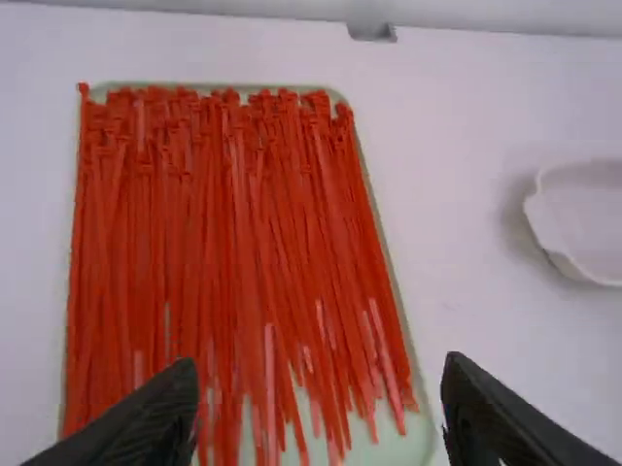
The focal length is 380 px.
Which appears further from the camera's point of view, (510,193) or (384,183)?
(510,193)

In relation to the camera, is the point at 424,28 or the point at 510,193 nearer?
the point at 510,193

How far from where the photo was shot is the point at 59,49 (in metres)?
0.377

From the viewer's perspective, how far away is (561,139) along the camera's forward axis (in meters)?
0.485

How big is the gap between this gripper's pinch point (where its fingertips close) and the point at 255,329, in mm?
215

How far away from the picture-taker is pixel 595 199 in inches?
17.63

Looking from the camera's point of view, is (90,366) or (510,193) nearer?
(90,366)

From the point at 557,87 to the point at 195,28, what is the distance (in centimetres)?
48.6

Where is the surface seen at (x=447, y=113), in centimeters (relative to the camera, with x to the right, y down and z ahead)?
(15.6, -15.1, 46.0)

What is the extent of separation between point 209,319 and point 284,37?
1.136 ft

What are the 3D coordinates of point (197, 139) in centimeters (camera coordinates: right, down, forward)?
(-11.4, -9.2, 35.6)

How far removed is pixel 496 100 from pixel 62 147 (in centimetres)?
49.2

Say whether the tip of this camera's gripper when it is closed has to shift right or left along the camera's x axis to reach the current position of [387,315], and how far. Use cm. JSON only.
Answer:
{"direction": "right", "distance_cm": 5.8}

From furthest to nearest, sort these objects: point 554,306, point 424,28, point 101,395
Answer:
point 424,28
point 554,306
point 101,395

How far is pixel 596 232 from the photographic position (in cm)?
42.7

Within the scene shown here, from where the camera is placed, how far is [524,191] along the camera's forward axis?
0.433 m

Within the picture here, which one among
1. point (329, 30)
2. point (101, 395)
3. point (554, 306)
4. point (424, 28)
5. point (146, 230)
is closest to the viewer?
point (101, 395)

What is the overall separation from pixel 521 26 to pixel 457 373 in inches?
26.06

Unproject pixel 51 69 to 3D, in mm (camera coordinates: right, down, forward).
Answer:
(-260, -163, 364)

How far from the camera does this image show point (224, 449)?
0.266 metres

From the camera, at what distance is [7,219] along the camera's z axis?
29.7cm

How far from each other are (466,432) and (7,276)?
33.2cm

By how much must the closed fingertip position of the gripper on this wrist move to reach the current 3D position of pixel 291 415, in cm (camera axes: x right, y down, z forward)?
(-2.2, 10.0, 18.9)

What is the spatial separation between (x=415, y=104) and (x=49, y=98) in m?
0.383

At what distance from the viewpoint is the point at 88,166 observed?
0.320m

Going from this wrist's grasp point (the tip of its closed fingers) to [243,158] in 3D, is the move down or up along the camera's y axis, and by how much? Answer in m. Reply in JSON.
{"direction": "up", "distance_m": 0.107}

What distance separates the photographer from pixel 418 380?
314 mm
